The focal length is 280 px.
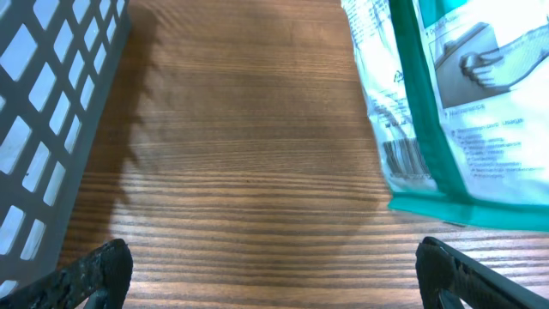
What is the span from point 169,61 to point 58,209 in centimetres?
18.1

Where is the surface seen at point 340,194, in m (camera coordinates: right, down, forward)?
(0.057, 0.035, 0.247)

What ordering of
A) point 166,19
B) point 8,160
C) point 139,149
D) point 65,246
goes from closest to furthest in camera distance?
point 8,160 < point 65,246 < point 139,149 < point 166,19

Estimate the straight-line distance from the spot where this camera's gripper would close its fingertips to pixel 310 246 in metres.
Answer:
0.134

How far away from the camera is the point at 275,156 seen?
0.257 m

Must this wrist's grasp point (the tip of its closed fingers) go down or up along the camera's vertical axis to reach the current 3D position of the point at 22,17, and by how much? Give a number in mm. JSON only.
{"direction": "up", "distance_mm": 99}

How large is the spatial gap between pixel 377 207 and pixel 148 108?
0.755 feet

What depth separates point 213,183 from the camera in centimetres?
23.5

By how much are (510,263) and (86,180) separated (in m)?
0.360

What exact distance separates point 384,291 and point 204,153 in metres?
0.184

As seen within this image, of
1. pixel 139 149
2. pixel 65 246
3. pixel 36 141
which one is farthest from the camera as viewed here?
pixel 139 149

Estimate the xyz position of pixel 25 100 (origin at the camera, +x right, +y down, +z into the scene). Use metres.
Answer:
(-0.126, -0.027, 0.138)

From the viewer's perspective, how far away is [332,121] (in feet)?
0.939

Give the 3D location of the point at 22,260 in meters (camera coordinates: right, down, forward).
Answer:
(-0.137, 0.057, 0.150)

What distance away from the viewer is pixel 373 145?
277 mm

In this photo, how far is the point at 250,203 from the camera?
0.231 m

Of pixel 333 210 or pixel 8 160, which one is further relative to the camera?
pixel 333 210

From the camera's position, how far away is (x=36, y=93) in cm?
14.6

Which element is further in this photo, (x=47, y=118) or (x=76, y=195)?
(x=76, y=195)

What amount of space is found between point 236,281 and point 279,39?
27.2 centimetres

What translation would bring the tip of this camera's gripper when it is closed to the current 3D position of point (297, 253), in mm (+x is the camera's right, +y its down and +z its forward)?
(17, 43, 121)

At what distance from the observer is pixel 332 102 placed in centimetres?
29.9

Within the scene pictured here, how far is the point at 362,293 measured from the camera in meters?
0.208

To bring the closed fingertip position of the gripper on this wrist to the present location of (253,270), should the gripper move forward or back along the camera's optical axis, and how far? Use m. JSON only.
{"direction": "forward", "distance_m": 0.111}

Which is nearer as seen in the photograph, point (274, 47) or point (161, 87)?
point (161, 87)

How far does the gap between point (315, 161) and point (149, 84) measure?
181 mm

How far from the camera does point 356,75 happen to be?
0.324m
